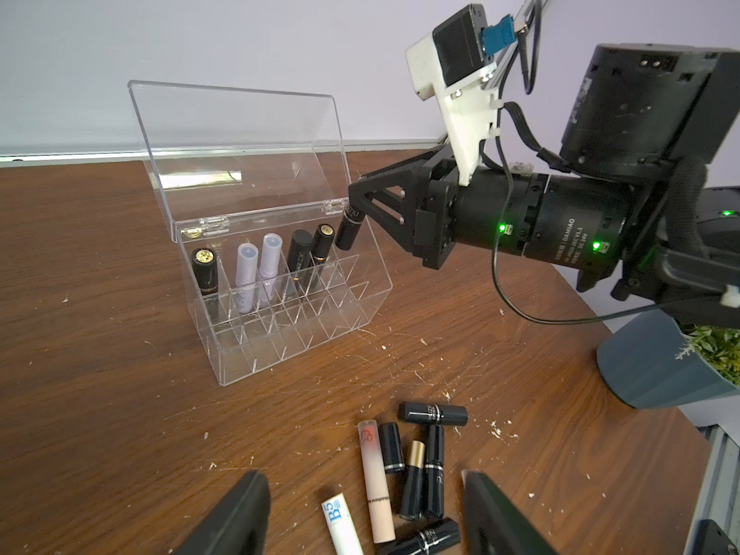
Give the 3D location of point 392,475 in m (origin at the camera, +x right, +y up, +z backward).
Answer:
(0.021, -0.176, -0.284)

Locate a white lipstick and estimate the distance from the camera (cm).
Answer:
(341, 523), 23.3 cm

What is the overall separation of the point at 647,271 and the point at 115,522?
0.377 metres

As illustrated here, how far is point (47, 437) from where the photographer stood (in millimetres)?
214

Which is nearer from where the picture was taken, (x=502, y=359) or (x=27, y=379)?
(x=27, y=379)

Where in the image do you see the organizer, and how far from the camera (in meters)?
(298, 348), 0.314 meters

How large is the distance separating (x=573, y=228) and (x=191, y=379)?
1.047 feet

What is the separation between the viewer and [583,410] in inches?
17.01

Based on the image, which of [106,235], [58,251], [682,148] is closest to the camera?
[682,148]

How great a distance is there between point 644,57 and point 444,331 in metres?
0.308

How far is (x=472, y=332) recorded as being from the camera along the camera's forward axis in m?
0.437

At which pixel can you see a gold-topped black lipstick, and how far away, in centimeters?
(323, 243), 32.1 centimeters

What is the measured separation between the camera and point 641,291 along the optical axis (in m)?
0.191

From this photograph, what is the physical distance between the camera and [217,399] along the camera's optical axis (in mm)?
269

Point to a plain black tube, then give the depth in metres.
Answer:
[299, 257], 0.312 metres

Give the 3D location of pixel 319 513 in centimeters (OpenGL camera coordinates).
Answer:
(-4.2, -18.4, -24.6)

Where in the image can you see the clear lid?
(234, 139)

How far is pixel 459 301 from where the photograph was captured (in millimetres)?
464

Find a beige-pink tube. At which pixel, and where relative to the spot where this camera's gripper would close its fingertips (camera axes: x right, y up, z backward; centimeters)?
(377, 505), offset (0.8, -12.2, -15.9)

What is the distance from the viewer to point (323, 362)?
327mm

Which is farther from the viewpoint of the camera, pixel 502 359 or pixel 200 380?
pixel 502 359

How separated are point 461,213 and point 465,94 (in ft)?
0.235

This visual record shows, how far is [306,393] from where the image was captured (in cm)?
30.1
